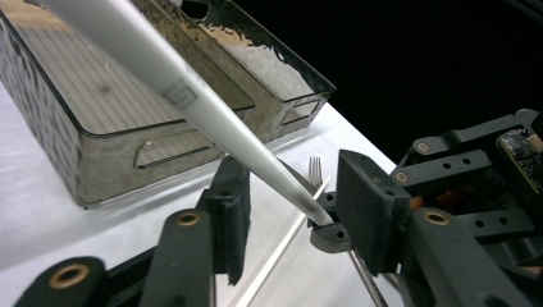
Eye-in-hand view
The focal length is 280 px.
Which of these is closer to the viewer: the spot at pixel [523, 264] or the fork at [314, 168]?
the spot at pixel [523, 264]
is the camera less than 17 centimetres away from the spot at pixel [178, 164]
Yes or no?
no
Would the spot at pixel [288, 265] be more than 10 centimetres from the camera in this shot? Yes or no?
yes
What is the distance between the camera and the spot at pixel [380, 117]? (in cm) Roughly is fine.
105 centimetres
